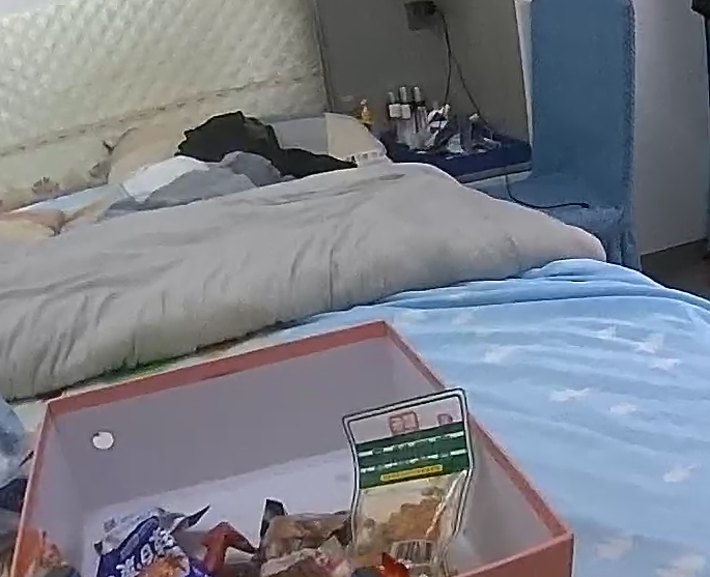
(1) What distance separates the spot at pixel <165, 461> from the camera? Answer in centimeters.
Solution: That's 64.7 centimeters.
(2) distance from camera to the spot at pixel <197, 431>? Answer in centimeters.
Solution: 64.7 centimeters, roughly.
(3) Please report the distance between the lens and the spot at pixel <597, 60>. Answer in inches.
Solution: Roughly 67.6 inches.
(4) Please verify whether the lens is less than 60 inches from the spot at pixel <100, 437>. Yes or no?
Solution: Yes.
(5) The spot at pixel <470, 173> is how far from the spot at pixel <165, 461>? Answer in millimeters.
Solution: Just about 1519 millimeters.
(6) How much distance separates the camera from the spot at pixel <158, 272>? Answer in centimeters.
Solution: It's about 102.6 centimeters away.
